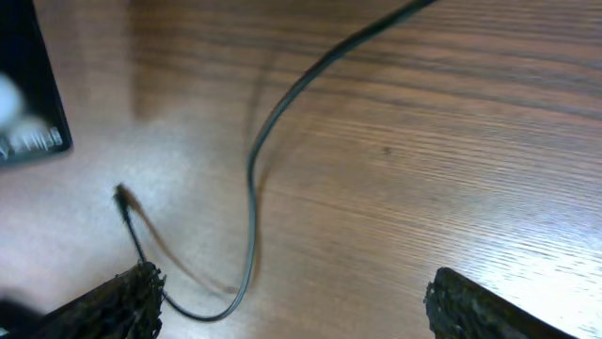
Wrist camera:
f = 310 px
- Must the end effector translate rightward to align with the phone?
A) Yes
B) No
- B
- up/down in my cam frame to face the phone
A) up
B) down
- A
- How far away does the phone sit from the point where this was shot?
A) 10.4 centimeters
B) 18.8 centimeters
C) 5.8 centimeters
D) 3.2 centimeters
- B
